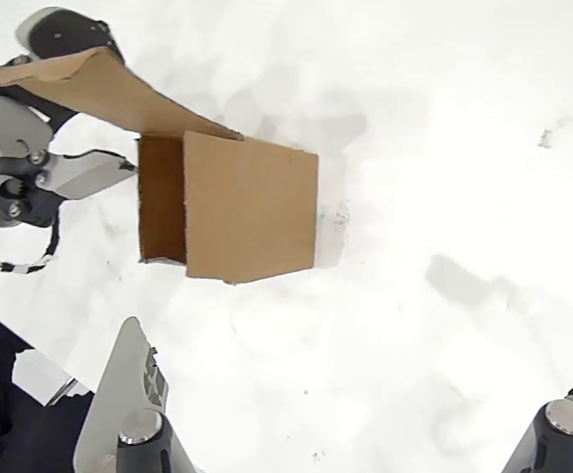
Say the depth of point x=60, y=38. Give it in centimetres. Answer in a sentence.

From the viewpoint of this photo, point x=60, y=38 is 28.4 centimetres away.

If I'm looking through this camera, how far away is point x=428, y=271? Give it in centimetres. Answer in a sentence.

Looking through the camera, point x=428, y=271 is about 25.5 centimetres away.

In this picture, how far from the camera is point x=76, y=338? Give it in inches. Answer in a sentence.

Looking through the camera, point x=76, y=338 is about 19.3 inches away.

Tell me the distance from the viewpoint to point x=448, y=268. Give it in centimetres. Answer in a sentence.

In this image, the depth of point x=448, y=268 is roughly 24.7 centimetres.

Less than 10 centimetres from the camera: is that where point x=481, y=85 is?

no

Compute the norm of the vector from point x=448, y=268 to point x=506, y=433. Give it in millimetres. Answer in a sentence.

Between point x=448, y=268 and point x=506, y=433, the distance is 113 millimetres.

